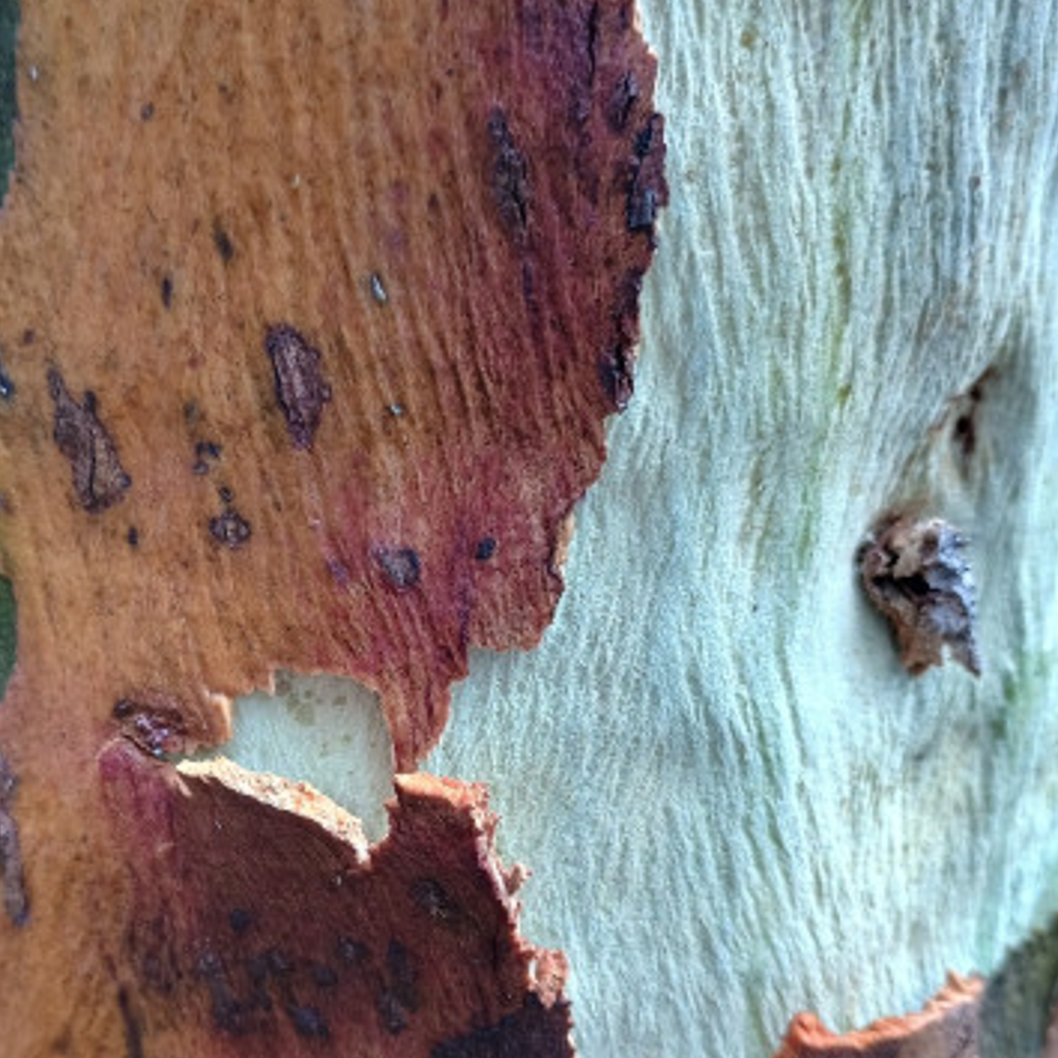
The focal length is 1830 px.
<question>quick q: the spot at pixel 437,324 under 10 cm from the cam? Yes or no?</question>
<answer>No.</answer>
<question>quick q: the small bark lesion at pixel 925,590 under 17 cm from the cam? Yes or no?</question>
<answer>No.</answer>
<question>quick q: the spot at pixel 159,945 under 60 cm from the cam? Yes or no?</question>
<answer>Yes.</answer>
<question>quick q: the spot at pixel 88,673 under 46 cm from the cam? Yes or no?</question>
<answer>Yes.</answer>
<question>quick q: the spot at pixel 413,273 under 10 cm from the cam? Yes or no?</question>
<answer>No.</answer>
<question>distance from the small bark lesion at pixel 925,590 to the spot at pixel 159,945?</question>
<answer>About 12.3 cm.</answer>
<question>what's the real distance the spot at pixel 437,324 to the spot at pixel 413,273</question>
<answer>About 0.7 cm.</answer>
